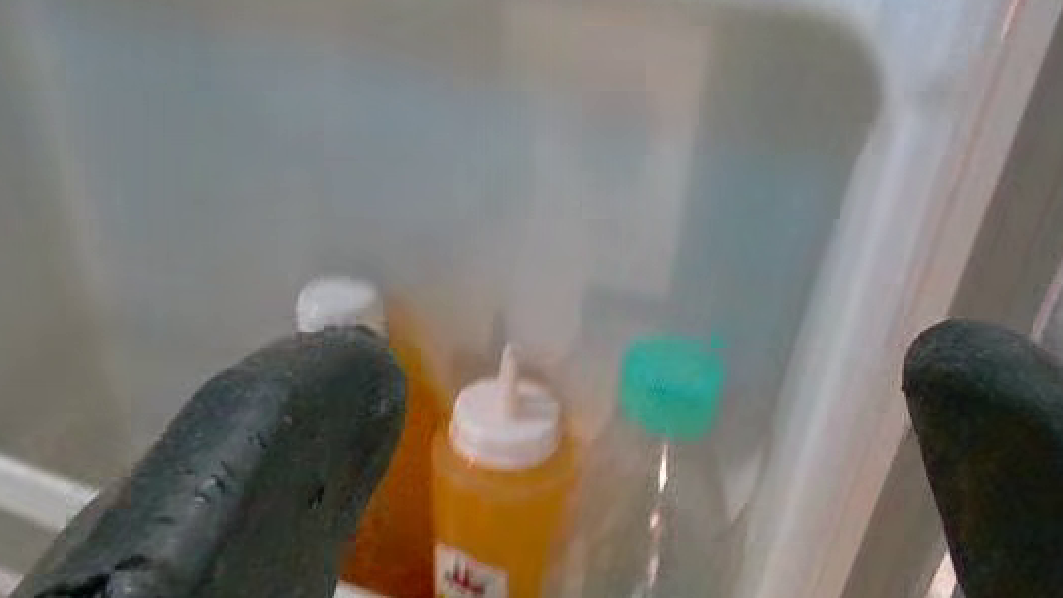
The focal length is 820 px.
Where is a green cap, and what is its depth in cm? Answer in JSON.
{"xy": [673, 377], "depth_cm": 25.1}
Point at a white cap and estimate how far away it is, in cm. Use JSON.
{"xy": [504, 427], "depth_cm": 28.4}
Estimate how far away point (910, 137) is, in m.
0.165
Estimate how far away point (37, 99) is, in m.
0.328
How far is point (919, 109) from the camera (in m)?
0.162
